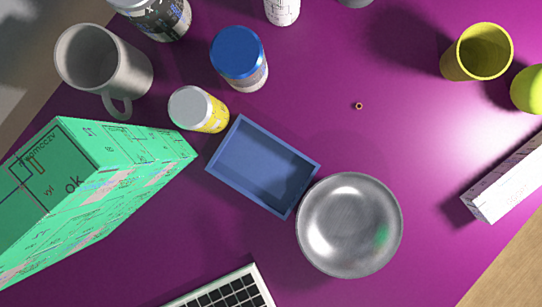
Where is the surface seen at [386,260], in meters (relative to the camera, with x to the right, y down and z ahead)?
(0.173, 0.158, 0.504)

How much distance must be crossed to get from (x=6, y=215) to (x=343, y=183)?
0.41 m

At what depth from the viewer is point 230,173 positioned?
1.808ft

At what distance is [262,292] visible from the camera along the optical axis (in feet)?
1.78

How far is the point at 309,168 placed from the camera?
54.5cm

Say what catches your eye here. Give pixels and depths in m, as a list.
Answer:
- can [239,58]: 0.427 m
- cup [478,54]: 0.512 m

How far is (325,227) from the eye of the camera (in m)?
0.55

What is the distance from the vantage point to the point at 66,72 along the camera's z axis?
467mm

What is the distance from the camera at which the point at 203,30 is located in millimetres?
550

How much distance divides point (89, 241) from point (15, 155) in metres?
0.26

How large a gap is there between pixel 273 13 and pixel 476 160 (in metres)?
0.39

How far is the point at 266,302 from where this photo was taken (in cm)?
54.3

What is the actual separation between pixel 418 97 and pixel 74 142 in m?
0.47

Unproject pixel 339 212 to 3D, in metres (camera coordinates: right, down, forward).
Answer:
(0.110, 0.095, 0.543)

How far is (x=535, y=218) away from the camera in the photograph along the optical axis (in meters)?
1.24
